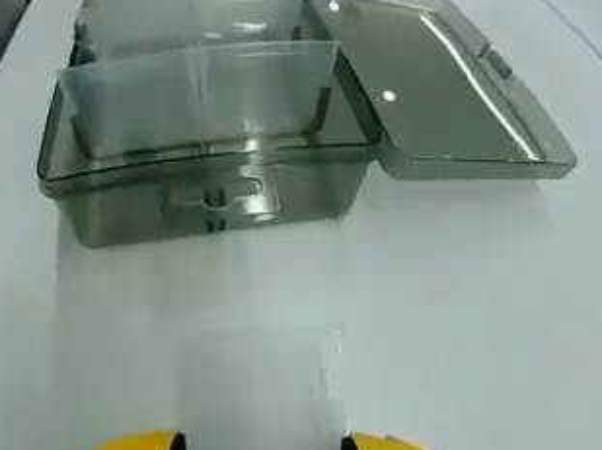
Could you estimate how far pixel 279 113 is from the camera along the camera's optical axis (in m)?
0.180

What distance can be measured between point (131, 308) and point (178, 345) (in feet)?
0.074

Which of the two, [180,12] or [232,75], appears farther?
[180,12]

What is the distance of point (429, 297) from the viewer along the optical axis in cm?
15.7

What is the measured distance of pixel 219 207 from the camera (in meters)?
0.142

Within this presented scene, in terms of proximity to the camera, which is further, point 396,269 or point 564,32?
point 564,32

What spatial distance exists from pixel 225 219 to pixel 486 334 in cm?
11.3

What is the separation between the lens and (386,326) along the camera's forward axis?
0.148m

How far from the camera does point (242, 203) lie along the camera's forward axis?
0.142 meters

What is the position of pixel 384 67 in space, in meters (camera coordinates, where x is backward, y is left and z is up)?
(-0.192, -0.043, 0.079)

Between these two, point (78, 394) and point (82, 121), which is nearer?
point (78, 394)

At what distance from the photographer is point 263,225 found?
0.530 feet

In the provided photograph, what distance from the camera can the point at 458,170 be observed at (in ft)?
0.493

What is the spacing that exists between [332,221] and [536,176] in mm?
101

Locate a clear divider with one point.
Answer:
[260,400]

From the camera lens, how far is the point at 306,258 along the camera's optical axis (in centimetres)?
15.9

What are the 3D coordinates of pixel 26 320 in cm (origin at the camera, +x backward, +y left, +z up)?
(-12.8, 10.3, -3.5)
